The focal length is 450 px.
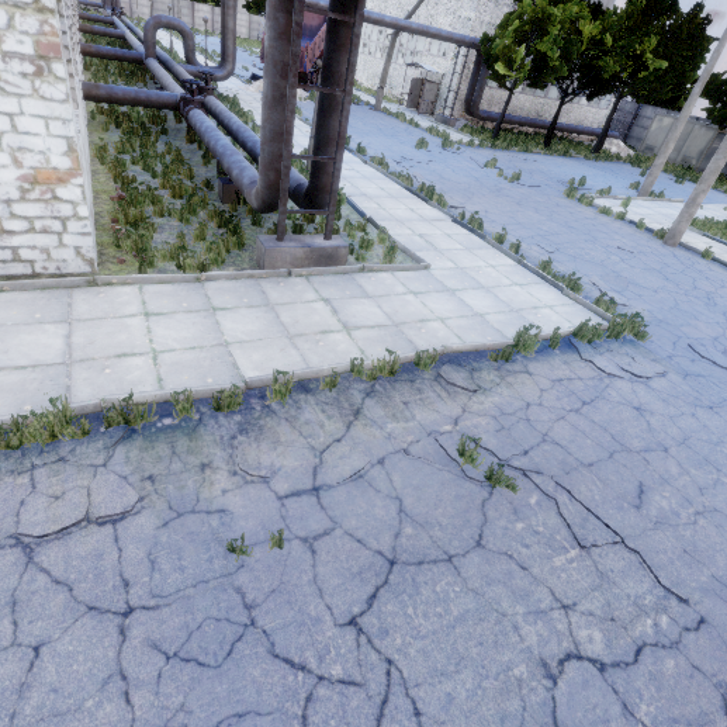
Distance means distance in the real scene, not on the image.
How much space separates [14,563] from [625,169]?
120 ft

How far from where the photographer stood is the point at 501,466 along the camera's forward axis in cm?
533

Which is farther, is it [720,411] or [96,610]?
[720,411]

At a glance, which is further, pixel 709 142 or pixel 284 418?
pixel 709 142

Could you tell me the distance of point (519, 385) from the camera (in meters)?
7.29

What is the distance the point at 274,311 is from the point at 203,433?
299 cm

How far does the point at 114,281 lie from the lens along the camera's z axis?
7.49 metres

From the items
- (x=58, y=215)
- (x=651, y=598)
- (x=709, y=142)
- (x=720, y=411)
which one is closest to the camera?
(x=651, y=598)

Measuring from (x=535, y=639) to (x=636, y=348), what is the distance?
274 inches

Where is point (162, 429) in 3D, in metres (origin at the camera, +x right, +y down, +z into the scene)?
(-2.34, 0.76, 5.27)

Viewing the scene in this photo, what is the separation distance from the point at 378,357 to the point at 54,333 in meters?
4.64

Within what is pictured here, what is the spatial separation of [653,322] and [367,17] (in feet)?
80.5

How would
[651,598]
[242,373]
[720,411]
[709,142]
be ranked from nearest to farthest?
[651,598], [242,373], [720,411], [709,142]

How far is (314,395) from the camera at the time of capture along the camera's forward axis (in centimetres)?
621

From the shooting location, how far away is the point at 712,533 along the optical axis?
5.52m

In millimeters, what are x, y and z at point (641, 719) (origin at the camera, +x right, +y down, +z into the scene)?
(2283, 2908, 3791)

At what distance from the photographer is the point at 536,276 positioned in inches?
444

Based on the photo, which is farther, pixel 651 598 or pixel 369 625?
pixel 651 598

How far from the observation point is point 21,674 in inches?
130

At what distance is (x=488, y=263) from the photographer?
37.4 feet

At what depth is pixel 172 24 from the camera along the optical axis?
22.0m

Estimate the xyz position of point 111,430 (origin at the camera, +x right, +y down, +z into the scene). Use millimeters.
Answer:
(-2801, 741, 5053)

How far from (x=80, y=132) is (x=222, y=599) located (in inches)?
357
